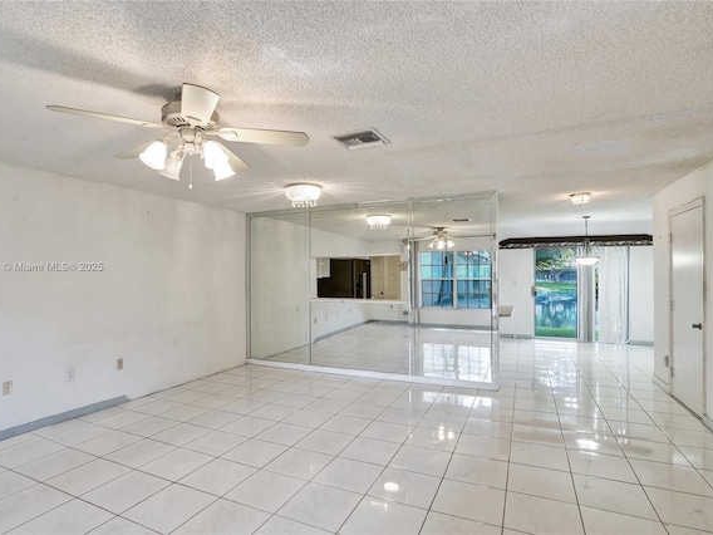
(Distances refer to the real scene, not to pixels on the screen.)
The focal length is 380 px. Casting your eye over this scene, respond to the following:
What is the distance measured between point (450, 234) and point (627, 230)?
14.7 feet

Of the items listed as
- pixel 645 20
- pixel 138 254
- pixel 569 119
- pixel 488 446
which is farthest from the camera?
pixel 138 254

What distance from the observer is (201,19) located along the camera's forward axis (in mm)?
1392

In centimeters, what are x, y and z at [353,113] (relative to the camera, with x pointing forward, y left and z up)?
(224, 2, 90)

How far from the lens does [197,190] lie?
4230 mm

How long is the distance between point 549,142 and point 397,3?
75.4 inches

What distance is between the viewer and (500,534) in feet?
6.56

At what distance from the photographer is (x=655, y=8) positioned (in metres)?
1.39

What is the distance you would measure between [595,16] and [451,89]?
67cm

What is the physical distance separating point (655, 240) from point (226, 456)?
207 inches

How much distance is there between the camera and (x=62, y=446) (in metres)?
2.95

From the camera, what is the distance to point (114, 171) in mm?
3398

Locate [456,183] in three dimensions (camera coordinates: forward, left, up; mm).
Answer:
(4085, -1050, 883)

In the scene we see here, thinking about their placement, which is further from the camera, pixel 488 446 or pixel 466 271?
pixel 466 271

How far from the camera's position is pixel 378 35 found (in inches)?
59.6

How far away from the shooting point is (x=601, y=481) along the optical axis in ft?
8.22

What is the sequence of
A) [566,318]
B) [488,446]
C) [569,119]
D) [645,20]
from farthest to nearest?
[566,318] → [488,446] → [569,119] → [645,20]

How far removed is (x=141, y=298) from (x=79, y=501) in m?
2.36

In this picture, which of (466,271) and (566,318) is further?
(566,318)

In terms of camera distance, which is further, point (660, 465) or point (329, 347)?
point (329, 347)

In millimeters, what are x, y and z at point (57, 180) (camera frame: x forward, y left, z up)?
(3442, 2772, 806)

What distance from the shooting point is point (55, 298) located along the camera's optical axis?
3.41 m

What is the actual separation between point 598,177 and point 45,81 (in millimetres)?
4398
